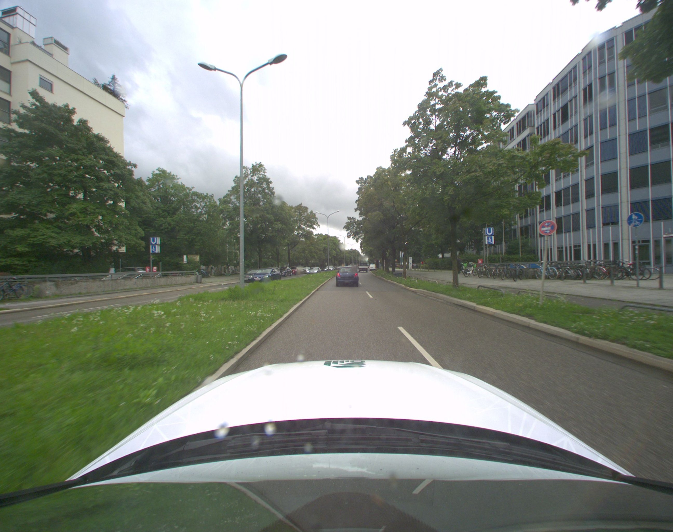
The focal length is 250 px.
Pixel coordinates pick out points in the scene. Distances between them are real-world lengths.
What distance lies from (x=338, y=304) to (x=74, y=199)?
24.8 metres

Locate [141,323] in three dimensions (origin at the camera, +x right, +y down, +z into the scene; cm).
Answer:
(-464, 136, 586)

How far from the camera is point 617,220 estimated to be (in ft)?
77.7

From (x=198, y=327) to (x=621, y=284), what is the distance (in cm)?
1723

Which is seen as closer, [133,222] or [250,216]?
[133,222]

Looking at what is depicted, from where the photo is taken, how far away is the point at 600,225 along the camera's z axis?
24633mm

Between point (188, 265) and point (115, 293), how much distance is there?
1924 centimetres

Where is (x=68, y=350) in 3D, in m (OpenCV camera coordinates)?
(-3.99, 1.24, 3.68)

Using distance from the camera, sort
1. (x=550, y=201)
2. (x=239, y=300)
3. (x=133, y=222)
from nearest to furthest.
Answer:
(x=239, y=300) → (x=133, y=222) → (x=550, y=201)

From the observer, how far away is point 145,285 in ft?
62.4

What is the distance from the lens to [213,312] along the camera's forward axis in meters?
7.09

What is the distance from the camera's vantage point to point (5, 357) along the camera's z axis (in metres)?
3.51

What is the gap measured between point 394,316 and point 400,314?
46cm

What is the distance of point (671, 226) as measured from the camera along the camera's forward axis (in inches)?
838

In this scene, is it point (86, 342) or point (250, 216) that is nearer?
point (86, 342)

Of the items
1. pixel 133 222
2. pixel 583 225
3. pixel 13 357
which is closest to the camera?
pixel 13 357

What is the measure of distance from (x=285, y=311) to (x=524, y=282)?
15079 millimetres

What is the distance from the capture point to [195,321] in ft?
19.9

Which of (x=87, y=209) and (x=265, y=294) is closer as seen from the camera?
(x=265, y=294)

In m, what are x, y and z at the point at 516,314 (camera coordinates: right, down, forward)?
(4.81, 1.36, 6.92)

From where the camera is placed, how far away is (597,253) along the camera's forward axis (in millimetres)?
25124

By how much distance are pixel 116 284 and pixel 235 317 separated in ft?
52.4

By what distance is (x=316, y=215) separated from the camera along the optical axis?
56.6 metres
